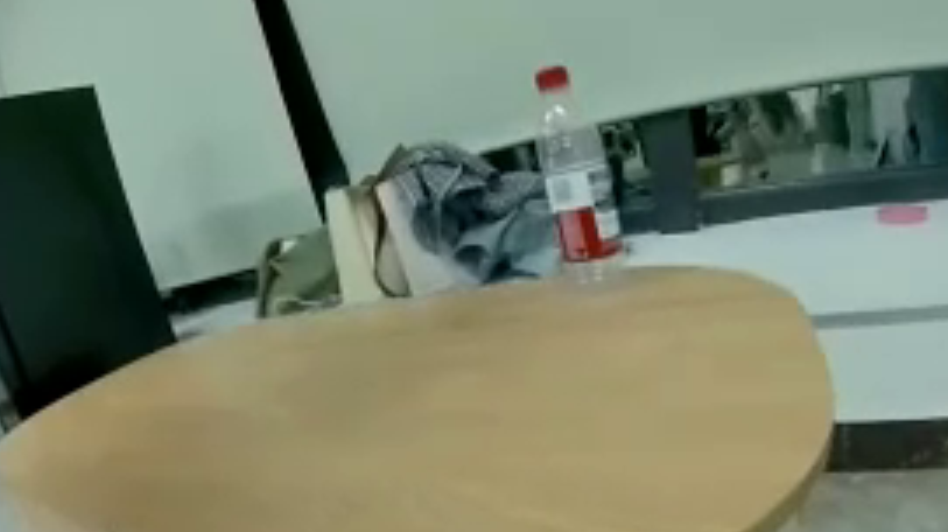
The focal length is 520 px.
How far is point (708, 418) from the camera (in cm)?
25.8
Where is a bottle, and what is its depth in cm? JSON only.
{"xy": [578, 176], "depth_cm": 47.3}
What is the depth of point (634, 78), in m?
0.86
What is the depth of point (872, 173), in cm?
82.2
